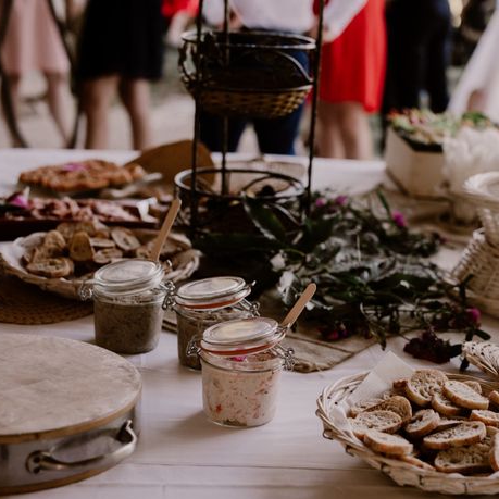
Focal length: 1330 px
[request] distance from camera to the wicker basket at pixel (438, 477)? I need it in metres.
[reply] 1.29 m.
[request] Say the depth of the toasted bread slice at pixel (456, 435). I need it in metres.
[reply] 1.35 m.
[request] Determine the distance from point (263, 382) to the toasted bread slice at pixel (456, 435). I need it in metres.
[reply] 0.23 m.
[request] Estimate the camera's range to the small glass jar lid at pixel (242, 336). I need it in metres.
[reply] 1.41 m.
